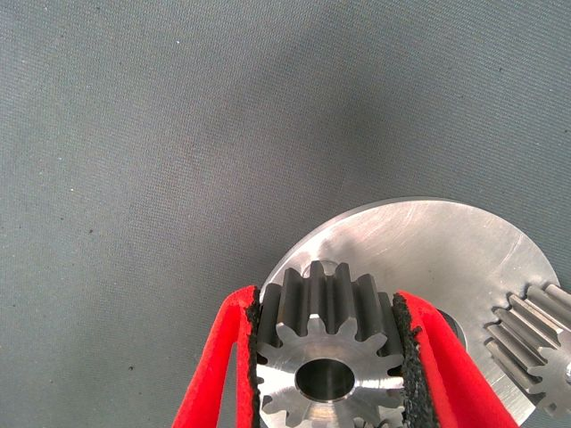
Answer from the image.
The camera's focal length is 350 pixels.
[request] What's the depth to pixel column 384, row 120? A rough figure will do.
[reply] 0.12 metres
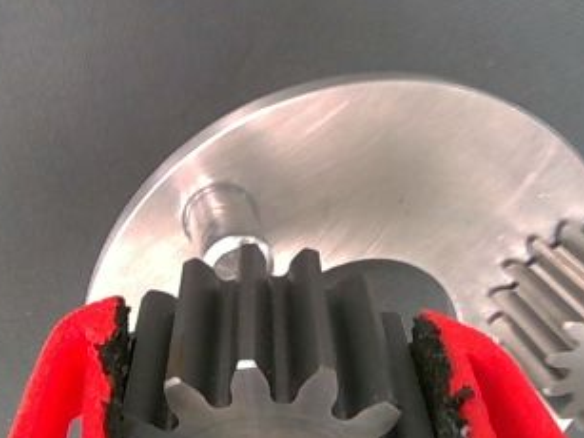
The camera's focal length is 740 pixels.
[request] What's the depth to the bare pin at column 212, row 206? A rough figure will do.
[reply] 0.15 metres
